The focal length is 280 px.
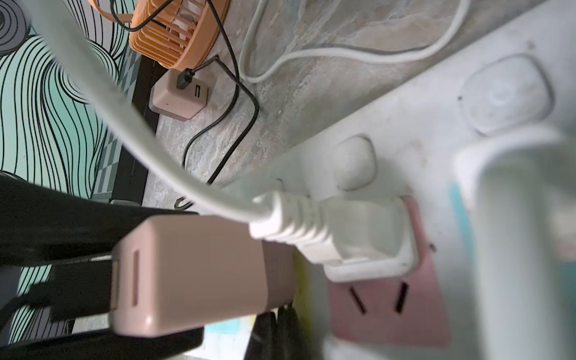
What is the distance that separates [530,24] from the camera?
0.237 feet

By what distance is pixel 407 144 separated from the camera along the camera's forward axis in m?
0.088

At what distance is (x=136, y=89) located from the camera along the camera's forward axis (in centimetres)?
38.5

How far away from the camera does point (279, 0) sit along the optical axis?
0.216 m

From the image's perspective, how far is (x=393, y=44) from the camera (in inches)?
5.17

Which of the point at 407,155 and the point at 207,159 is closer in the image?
the point at 407,155

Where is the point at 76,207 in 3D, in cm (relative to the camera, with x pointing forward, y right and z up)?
(9.6, -7.5, -0.9)

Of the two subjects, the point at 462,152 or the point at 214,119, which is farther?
the point at 214,119

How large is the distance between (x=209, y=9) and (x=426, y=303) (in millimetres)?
297

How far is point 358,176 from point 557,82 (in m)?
0.054

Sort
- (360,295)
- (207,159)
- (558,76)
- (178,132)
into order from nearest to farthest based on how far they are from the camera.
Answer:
(558,76) → (360,295) → (207,159) → (178,132)

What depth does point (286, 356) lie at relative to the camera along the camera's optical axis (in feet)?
0.244

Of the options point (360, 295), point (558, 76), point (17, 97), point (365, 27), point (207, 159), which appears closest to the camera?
point (558, 76)

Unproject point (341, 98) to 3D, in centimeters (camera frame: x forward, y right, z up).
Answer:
(14.8, 2.8, 4.0)

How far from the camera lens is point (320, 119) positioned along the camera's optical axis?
0.157 meters

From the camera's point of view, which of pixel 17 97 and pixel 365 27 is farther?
pixel 17 97

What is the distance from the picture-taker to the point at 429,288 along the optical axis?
78mm

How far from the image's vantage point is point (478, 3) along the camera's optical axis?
107 millimetres

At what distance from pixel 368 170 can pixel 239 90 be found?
0.168m

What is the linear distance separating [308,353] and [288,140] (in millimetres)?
117

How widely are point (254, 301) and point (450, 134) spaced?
0.070 m

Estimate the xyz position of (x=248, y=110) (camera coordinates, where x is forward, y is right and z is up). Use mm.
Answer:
(219, -32, 52)

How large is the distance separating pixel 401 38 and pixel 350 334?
0.116 m
